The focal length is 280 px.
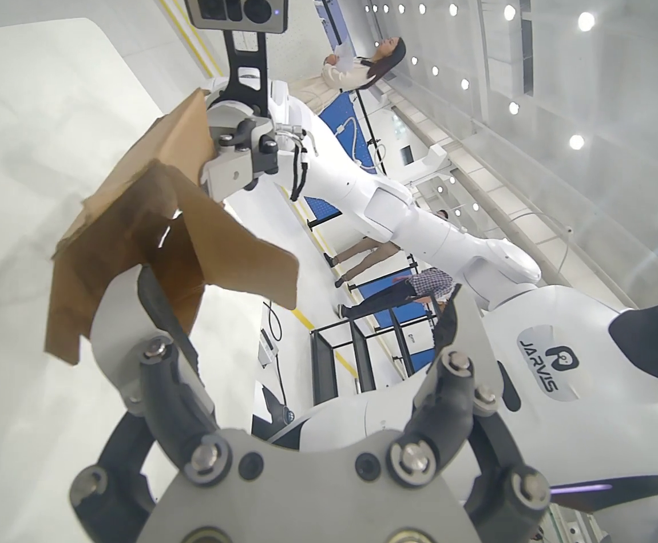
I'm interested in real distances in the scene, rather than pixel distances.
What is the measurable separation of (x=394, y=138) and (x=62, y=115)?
6.237 m

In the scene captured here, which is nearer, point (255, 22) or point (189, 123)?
point (189, 123)

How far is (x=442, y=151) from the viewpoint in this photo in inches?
215.85

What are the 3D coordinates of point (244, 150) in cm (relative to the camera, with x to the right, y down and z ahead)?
(-5.5, -7.9, 17.6)

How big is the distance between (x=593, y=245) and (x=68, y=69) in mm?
5152

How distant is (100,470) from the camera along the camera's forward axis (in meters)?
0.059

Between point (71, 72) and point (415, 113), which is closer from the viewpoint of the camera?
point (71, 72)

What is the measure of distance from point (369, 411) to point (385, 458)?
0.507 m

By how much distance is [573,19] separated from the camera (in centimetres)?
262.7

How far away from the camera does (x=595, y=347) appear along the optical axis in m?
0.335

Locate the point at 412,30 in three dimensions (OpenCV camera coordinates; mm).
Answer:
(1593, -4589, 5080)

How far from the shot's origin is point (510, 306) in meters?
0.439

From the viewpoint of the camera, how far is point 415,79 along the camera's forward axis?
582.0 cm

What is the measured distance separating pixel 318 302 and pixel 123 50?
7.805 feet

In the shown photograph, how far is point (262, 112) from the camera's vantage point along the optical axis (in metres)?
0.255

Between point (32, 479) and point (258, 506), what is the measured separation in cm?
27.8

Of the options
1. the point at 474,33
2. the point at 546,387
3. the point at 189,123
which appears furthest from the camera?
the point at 474,33

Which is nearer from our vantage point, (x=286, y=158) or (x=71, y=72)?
(x=286, y=158)

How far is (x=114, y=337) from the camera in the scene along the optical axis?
70 mm

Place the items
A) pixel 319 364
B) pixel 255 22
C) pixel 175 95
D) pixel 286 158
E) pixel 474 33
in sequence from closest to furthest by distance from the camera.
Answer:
pixel 255 22 → pixel 286 158 → pixel 175 95 → pixel 319 364 → pixel 474 33

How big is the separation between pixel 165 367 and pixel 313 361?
2270mm

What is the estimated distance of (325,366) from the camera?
89.02 inches

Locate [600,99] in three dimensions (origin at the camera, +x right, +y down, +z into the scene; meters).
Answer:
(2.911, -1.834, 2.804)
